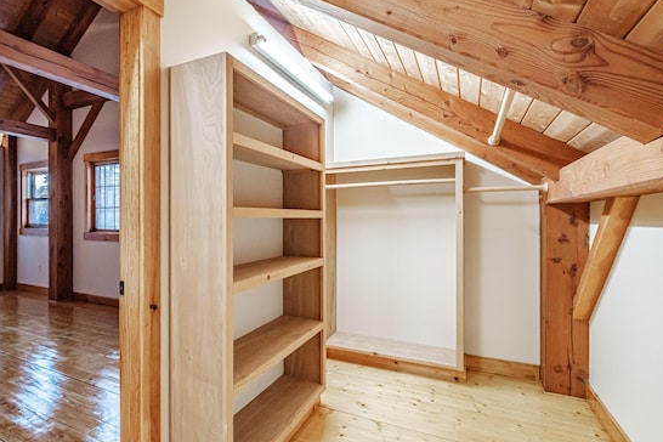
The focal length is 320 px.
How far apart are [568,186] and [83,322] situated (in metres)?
4.96

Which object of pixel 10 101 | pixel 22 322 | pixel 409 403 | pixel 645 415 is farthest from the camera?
pixel 10 101

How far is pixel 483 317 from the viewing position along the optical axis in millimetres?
2862

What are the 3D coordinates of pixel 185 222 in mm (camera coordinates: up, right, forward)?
(-5, -638, 1330)

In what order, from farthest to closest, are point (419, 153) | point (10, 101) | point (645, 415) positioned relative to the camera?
point (10, 101)
point (419, 153)
point (645, 415)

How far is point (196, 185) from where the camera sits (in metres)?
1.30

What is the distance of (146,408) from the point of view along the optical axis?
129 cm

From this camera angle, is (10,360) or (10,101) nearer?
(10,360)

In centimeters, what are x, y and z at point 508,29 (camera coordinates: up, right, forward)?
(56, 51, 93)

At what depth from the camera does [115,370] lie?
2.58 meters

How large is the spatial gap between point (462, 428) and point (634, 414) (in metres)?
0.85

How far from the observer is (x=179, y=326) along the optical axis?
1.35 metres

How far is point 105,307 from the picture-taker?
4.34 meters

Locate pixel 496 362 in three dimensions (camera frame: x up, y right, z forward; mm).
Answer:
(-1176, 1364, 2825)

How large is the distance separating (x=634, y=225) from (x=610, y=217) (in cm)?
10

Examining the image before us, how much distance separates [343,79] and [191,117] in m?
1.69

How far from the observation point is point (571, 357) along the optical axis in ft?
8.04

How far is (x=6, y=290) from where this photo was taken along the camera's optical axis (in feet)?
17.2

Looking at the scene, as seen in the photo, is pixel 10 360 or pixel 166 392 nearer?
pixel 166 392

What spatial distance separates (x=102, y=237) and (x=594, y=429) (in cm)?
553

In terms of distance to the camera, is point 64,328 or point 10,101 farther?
point 10,101

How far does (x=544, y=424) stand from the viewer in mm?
2145

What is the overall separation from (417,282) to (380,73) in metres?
1.86
